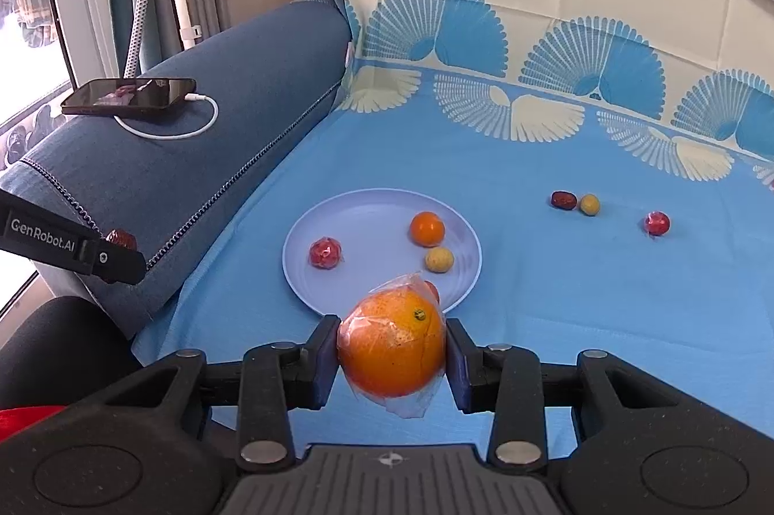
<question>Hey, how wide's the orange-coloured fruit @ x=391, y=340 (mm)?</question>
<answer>32 mm</answer>
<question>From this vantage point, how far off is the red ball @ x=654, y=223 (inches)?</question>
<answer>18.5 in</answer>
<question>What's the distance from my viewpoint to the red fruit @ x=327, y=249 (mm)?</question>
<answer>429 mm</answer>
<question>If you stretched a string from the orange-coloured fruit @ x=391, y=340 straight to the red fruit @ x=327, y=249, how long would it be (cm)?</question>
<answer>32.0 cm</answer>
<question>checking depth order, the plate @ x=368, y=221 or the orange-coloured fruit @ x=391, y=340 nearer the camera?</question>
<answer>the orange-coloured fruit</answer>
